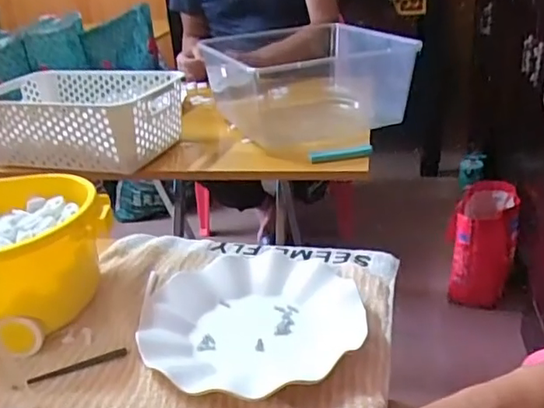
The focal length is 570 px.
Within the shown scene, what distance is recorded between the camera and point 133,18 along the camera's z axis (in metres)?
1.584

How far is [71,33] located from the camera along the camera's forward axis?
5.516 ft

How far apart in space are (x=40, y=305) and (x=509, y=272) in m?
1.114

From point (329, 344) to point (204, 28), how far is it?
1.369 m

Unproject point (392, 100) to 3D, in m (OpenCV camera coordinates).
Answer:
(0.210, -0.180, 0.983)

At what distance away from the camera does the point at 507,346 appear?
1.220 meters

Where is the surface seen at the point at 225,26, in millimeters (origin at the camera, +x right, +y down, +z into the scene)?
(-135, -513, 1634)

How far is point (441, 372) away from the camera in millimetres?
1138

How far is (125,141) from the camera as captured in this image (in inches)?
32.85

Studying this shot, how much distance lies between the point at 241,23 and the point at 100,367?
4.491ft

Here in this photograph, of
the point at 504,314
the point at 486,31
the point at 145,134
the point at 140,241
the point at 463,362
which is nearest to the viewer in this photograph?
the point at 140,241

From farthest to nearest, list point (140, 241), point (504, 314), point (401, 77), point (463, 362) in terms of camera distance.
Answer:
point (504, 314) > point (463, 362) > point (401, 77) > point (140, 241)

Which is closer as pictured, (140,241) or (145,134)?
(140,241)

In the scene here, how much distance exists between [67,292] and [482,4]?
1.533 meters

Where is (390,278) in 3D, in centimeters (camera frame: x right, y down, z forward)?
(11.5, 7.2, 54.9)

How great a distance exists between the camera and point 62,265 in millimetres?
470

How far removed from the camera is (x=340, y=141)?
940mm

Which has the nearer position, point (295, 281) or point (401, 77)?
point (295, 281)

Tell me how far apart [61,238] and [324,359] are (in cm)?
22.7

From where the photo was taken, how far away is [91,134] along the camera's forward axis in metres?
0.835

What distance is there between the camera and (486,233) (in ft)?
4.149

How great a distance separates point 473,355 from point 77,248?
0.966 metres

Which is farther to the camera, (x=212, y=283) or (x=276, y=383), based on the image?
(x=212, y=283)
